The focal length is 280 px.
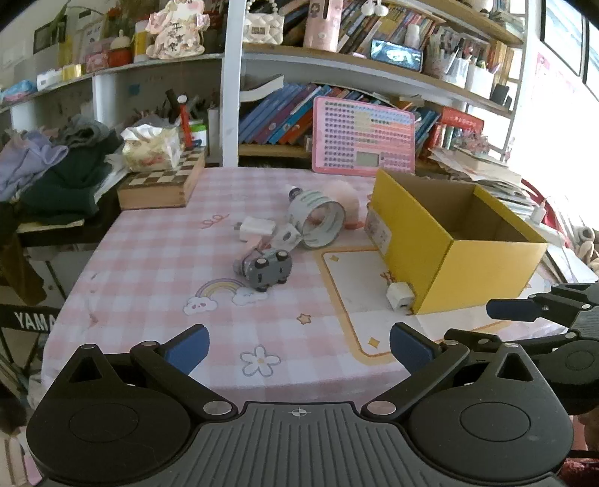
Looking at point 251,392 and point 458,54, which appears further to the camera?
point 458,54

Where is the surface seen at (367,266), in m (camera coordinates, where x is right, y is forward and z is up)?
(0.100, 0.416, -0.012)

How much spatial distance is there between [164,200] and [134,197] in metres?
0.064

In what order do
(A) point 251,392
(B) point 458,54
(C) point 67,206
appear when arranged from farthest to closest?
(B) point 458,54
(C) point 67,206
(A) point 251,392

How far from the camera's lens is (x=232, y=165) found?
707 millimetres

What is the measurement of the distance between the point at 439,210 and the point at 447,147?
1.825ft

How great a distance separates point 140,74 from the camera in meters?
0.707

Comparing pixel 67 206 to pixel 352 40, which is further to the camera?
pixel 352 40

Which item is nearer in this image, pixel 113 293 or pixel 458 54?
pixel 113 293

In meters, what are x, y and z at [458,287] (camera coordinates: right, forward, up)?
(0.202, 0.318, -0.038)

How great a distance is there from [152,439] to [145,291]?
32.7cm

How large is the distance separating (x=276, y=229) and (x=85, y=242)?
38.1 centimetres

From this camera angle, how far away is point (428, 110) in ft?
2.574

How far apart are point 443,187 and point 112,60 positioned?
89.0cm

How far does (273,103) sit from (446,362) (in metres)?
0.788

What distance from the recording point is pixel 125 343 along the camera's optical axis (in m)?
0.257

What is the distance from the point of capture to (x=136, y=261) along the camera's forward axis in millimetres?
368

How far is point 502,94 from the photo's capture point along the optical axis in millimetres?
644

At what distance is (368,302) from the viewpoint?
1.165ft

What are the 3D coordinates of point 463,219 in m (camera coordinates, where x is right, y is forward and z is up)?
(0.347, 0.522, 0.084)

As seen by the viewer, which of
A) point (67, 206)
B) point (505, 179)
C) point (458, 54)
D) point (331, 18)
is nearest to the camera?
point (67, 206)

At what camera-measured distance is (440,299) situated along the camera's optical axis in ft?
1.076

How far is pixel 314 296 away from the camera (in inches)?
13.90
